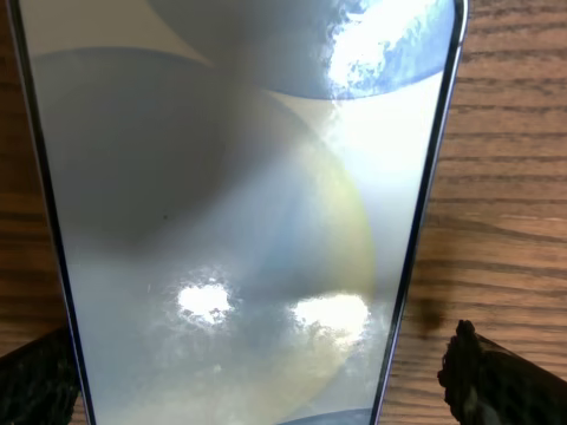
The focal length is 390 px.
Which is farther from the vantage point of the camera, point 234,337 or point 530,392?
point 234,337

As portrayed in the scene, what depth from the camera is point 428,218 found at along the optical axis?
0.301ft

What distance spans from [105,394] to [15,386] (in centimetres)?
3.0

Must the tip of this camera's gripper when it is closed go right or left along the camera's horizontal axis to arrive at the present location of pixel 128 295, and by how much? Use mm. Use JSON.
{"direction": "left", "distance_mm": 31}

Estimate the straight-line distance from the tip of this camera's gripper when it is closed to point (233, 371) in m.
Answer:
0.01

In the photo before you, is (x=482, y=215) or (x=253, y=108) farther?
(x=482, y=215)

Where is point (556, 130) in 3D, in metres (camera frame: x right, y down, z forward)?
(0.060, -0.018, 0.086)

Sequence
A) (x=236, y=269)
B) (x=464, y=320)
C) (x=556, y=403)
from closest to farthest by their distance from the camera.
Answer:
(x=556, y=403), (x=236, y=269), (x=464, y=320)

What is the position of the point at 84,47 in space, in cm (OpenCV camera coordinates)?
(-3.5, -2.9, 6.6)

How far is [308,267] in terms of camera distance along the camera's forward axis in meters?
0.09

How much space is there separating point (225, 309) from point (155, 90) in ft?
0.16

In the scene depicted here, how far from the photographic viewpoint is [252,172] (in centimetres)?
7.7

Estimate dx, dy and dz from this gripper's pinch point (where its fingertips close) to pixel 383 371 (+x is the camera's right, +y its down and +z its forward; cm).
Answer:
(3.0, 0.7, 0.4)

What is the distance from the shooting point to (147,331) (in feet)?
0.29

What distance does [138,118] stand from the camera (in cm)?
7.1

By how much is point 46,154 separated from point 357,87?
0.201ft

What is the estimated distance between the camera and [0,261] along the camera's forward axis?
84 mm

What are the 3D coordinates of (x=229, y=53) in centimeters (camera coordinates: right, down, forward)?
(-1.0, -2.8, 6.8)

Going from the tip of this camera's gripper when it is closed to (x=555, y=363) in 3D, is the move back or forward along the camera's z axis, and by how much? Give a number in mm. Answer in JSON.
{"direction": "forward", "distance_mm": 21}

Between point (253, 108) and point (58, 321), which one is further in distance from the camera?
point (58, 321)

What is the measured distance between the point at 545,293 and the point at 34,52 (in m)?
0.13

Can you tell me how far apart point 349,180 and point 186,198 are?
3.3 cm

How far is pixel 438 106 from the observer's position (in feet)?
0.25

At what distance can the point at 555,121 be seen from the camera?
85 mm

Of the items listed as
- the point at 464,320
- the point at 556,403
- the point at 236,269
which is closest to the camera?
the point at 556,403

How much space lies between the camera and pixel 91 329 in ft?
0.29

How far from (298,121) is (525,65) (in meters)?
0.05
